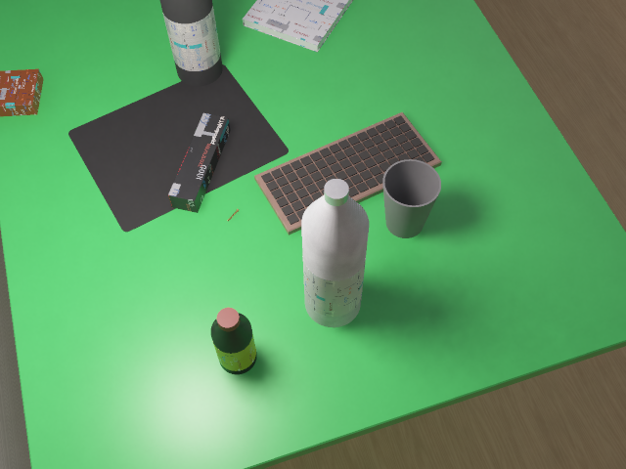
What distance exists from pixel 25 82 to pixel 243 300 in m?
0.608

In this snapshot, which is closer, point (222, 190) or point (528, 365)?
point (528, 365)

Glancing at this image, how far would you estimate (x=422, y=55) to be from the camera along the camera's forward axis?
1.421 meters

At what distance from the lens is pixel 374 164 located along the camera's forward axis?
126.3 cm

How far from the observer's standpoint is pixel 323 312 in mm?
1082

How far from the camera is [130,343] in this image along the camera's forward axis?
1.112 meters

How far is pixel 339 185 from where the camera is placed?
0.882m

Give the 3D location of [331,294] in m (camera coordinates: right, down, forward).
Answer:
(0.025, 0.085, 1.026)

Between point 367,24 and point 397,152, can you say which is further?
point 367,24

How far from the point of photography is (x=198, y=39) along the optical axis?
4.216 feet

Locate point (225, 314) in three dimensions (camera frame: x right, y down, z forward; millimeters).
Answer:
(-118, 108, 983)

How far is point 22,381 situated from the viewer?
108.2 centimetres

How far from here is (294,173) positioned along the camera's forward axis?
125.5 cm

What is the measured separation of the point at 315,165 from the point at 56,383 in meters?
0.547

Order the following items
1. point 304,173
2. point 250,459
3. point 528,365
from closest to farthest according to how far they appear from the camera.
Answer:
point 250,459, point 528,365, point 304,173

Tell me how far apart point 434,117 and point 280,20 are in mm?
375

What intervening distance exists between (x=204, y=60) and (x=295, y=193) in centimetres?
31.7
